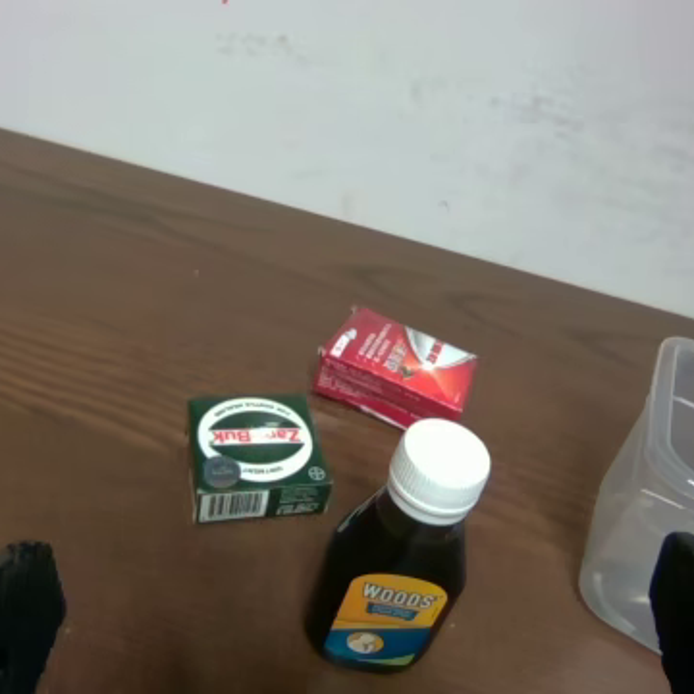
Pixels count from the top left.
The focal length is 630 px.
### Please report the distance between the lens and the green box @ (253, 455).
about 29.6 centimetres

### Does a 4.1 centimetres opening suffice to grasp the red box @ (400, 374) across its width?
no

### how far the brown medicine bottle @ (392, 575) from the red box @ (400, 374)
about 16.2 centimetres

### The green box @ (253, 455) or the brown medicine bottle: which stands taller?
the brown medicine bottle

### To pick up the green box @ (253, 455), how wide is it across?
about 6.0 centimetres

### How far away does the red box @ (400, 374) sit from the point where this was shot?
about 36.0 centimetres

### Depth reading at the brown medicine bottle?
about 21.2 centimetres

